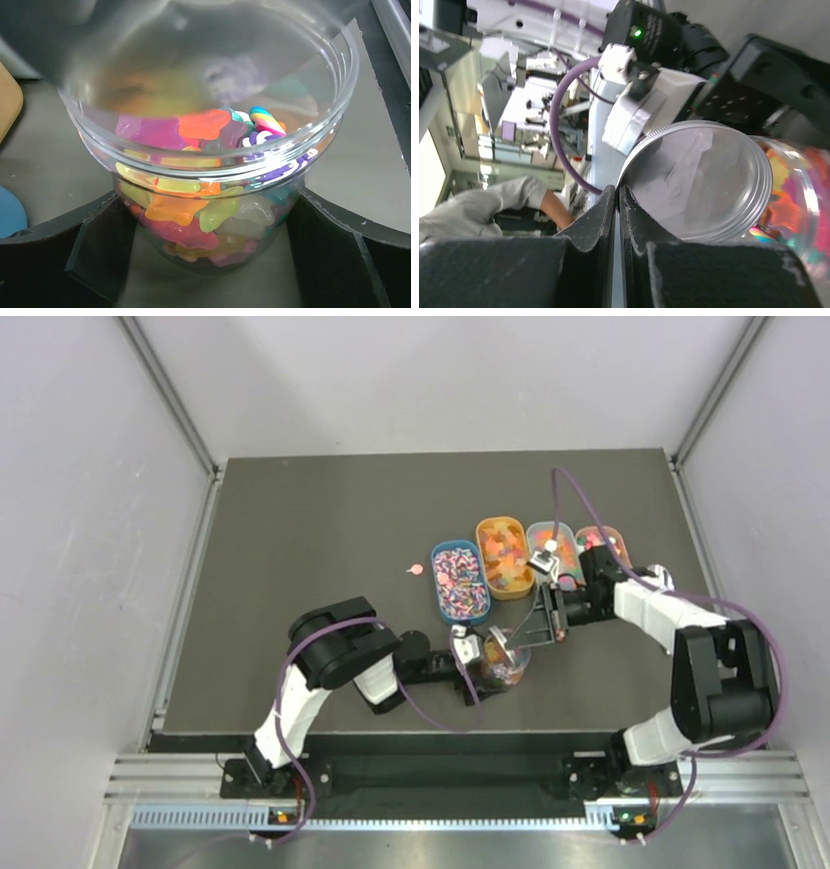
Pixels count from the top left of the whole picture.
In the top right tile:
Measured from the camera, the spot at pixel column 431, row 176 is 407.4 centimeters away.
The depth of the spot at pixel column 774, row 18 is 25.7 centimeters.
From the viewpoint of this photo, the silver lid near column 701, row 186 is 16.2 centimeters away.
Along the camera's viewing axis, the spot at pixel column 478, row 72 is 398.5 centimeters out.
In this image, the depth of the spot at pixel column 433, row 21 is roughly 22.1 centimeters.
